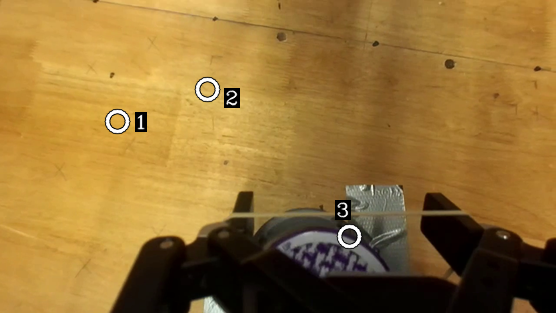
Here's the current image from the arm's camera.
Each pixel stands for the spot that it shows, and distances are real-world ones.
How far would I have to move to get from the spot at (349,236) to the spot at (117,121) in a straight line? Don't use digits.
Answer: twenty-four centimetres
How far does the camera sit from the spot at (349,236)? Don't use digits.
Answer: fifteen centimetres
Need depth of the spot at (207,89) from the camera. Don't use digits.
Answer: thirty centimetres
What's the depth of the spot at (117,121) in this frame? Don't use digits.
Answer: thirty centimetres
